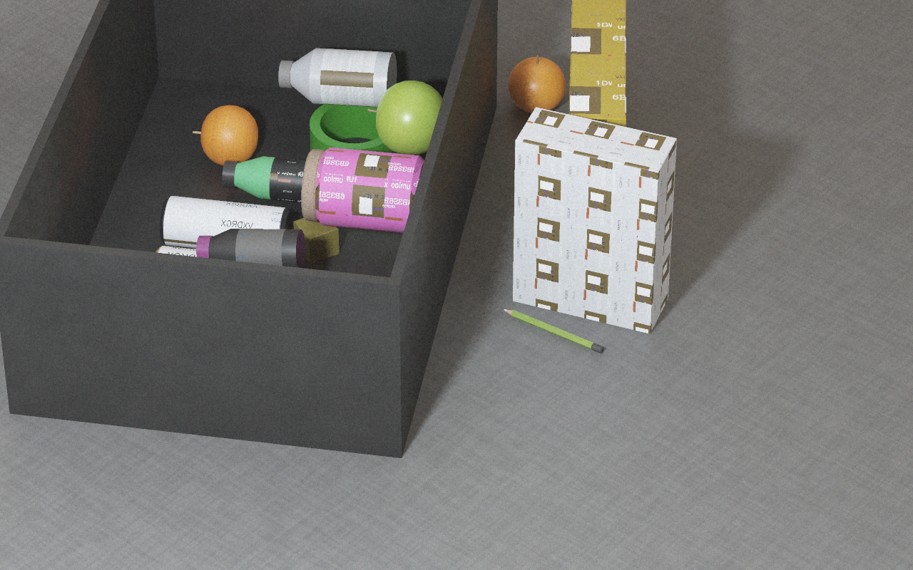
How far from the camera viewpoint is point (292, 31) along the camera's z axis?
359.8cm

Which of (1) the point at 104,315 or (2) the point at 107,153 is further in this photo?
(2) the point at 107,153

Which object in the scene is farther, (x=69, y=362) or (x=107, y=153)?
(x=107, y=153)

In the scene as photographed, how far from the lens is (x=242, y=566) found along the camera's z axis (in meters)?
3.052

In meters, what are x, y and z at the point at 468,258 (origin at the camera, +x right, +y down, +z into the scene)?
(0.013, -0.028, 3.416)

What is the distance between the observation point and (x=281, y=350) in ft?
10.198

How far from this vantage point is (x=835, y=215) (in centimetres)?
347.5

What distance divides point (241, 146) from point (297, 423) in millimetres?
448

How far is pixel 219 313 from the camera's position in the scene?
3.092 meters

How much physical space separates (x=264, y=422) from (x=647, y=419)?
383 mm

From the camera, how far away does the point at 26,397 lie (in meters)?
3.204

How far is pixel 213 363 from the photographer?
3.133 meters

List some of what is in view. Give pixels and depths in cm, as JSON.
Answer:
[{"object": "jar", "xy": [359, 188], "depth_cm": 333.7}]

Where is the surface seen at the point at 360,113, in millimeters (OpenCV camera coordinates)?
(-106, -190, 3558)

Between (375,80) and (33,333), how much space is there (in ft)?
1.801

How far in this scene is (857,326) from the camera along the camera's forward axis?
332.9cm

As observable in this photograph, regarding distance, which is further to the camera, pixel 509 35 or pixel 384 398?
pixel 509 35

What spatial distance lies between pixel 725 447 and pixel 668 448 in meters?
0.057
